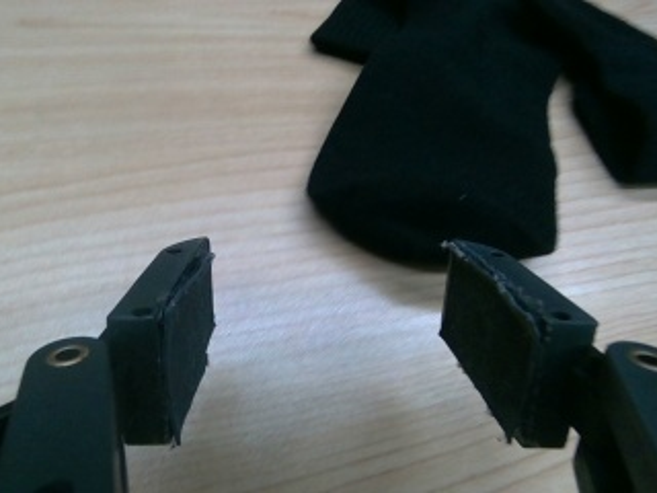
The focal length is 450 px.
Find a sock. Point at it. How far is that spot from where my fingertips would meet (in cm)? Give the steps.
Where the fingertips would meet: at (325, 276), depth: about 11.4 cm
Sock: at (434, 171), depth: about 14.4 cm
Ahead = object depth - fingertip depth = 14.4 - 11.4 = 3.0 cm
Right of the fingertips: about 3.8 cm
Down from the fingertips: about -3.2 cm
Distance = sqrt(ahead^2 + right^2 + down^2) = sqrt(3.0^2 + 3.8^2 + (-3.2)^2) = 5.8 cm
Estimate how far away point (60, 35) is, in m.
0.20
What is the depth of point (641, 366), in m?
0.06
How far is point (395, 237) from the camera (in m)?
0.14
